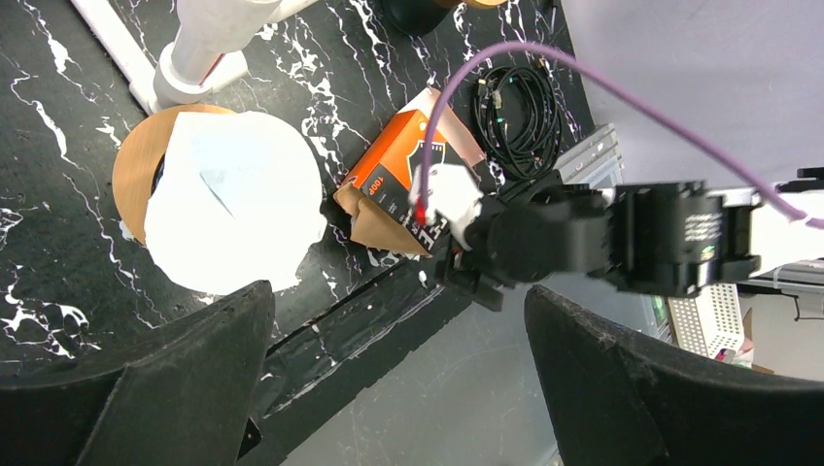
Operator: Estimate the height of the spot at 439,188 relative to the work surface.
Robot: 0.193 m
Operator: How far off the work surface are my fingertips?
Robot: 0.357 m
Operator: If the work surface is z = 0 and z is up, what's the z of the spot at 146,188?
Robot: 0.143 m
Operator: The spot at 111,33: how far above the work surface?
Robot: 0.025 m
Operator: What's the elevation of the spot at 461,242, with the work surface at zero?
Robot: 0.191 m
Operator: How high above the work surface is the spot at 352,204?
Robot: 0.035 m
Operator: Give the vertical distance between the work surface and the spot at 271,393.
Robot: 0.000 m
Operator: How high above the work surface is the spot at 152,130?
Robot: 0.142 m
